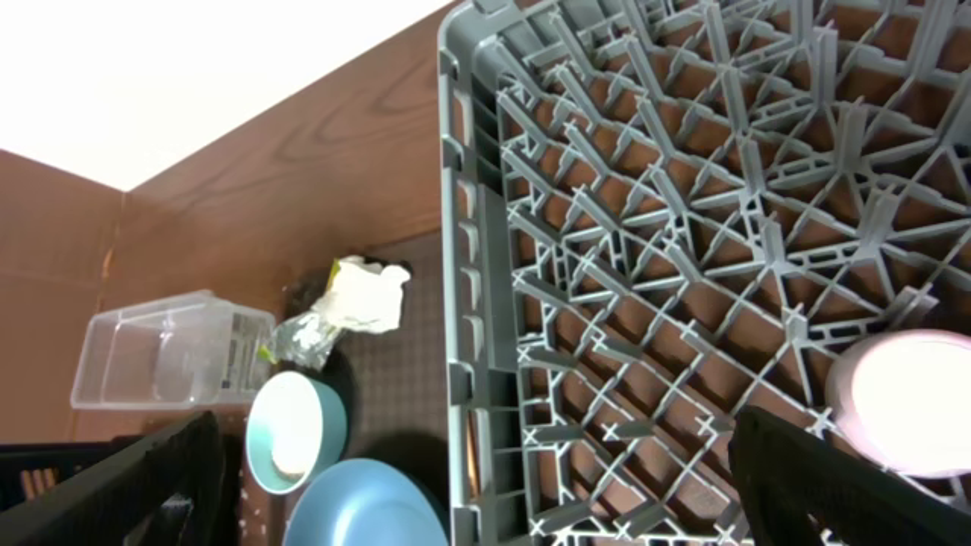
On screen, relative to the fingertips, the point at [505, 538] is lower.
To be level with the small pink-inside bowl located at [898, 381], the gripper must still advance 11 centimeters.
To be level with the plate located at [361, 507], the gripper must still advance 26 centimeters.
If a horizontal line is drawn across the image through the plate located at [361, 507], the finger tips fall above it.
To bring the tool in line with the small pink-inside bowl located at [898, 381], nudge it right.
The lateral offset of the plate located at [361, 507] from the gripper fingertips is 12 centimeters to the left.
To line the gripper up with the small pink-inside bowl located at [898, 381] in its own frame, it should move 18 centimeters to the right and 6 centimeters down.
